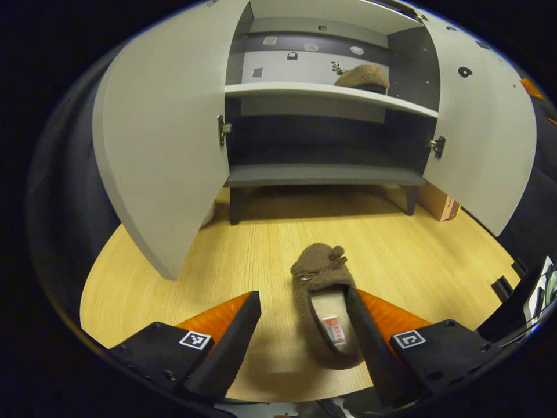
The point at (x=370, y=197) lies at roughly 53.7 centimetres from the camera.
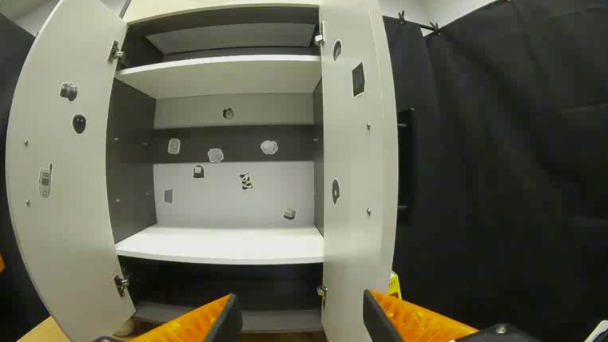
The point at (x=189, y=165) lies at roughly 73.8 centimetres from the camera.
